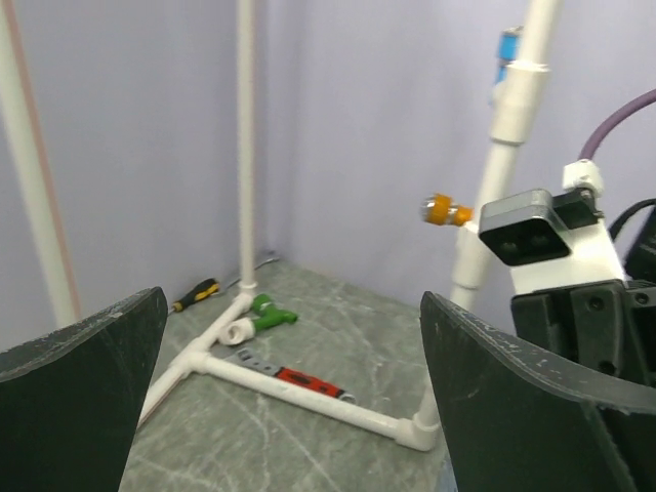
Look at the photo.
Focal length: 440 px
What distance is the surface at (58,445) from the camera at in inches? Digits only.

3.3

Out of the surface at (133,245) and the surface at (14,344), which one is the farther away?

surface at (133,245)

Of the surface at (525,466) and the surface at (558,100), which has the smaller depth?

surface at (525,466)

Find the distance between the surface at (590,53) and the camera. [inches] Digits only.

25.0

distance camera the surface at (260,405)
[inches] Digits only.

25.0

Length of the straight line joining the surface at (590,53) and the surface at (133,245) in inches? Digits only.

29.2

